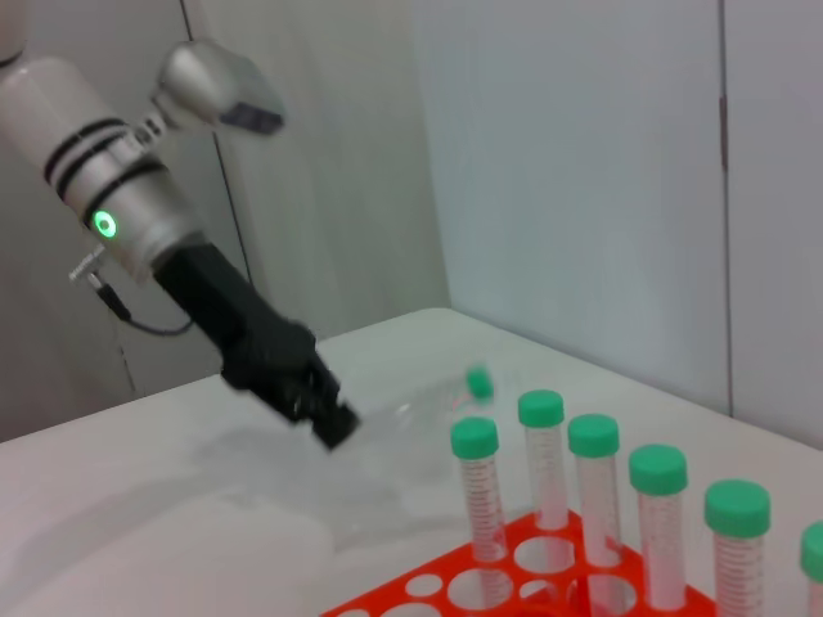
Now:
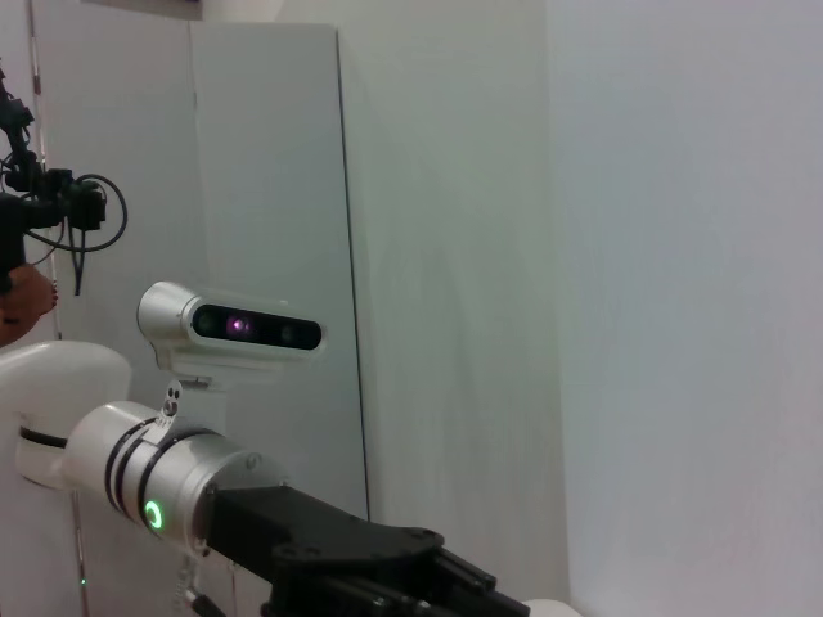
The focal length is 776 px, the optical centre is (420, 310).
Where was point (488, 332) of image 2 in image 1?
[344, 80]
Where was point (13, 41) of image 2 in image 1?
out of view
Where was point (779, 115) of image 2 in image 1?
out of view
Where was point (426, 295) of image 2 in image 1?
[275, 54]
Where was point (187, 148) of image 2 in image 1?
out of view
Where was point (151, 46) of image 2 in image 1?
out of view
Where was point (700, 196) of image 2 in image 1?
out of view
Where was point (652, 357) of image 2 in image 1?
[501, 52]
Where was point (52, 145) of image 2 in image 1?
out of view
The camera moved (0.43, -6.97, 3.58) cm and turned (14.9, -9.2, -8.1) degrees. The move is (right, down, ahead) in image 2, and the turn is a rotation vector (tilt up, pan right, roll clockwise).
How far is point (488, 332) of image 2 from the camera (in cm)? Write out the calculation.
In image 1: (344, 80)
Lens distortion: small
Without the rotation = (344, 80) rotated by (-14.9, 9.2, 8.1) degrees = (488, 289)
Disparity in y = 289 − 332 = -43 px
Pixels from centre = 289 − 310 = -21 px
Depth = (focal length × move down − pixels from centre × move ahead) / disparity = (776 × (-6.97) − (-21) × 3.58) / (-43) = (-5408.72 − (-75.18)) / (-43) = -5333.54 / (-43) = 124.0 cm
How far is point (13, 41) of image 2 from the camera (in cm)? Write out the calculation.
In image 1: out of view, so can't triangulate
Depth ≈ 162.5 cm
